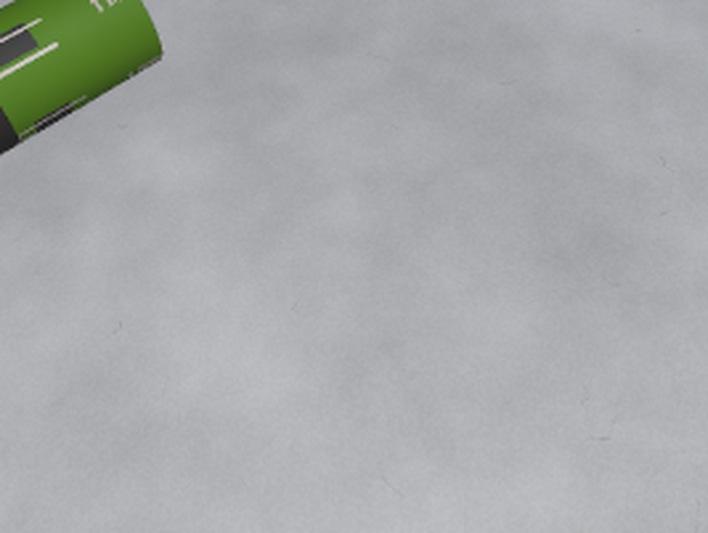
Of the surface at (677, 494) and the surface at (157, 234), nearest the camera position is the surface at (677, 494).
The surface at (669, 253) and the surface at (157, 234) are 5 in apart.
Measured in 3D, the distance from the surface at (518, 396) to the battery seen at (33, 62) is 6 in.
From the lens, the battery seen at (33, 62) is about 8 in away.
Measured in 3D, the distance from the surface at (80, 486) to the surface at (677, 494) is 5 in.
